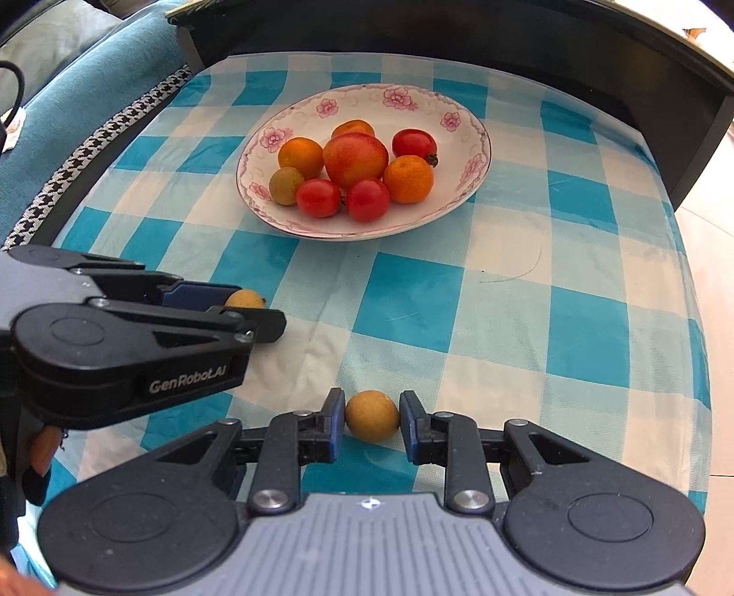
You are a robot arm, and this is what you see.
1. Locate a rounder tan fruit and estimate the distance from the camera (cm).
(371, 416), 13.3 cm
2. What's the distance to the spot at (526, 170) from the camera position? Answer in cm. Just the number.
23.3
